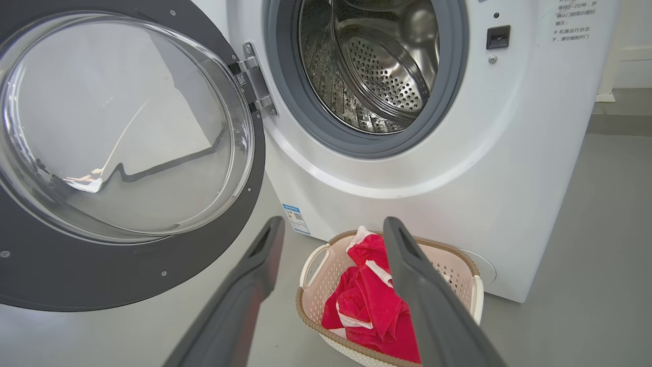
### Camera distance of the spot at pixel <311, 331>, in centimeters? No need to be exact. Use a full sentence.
Measured from the camera, the spot at pixel <311, 331> is 56 cm away.

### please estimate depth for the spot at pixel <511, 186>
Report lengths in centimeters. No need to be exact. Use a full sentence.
The range from the camera to the spot at pixel <511, 186> is 34 cm.

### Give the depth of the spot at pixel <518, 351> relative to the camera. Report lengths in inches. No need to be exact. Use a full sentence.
The spot at pixel <518, 351> lies at roughly 16 in from the camera.

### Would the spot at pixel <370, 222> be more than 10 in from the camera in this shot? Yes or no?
Yes.

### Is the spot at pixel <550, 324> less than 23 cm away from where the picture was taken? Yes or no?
No.

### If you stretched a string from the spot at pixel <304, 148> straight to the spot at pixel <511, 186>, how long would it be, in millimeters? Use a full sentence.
The direct distance between the spot at pixel <304, 148> and the spot at pixel <511, 186> works out to 383 mm.

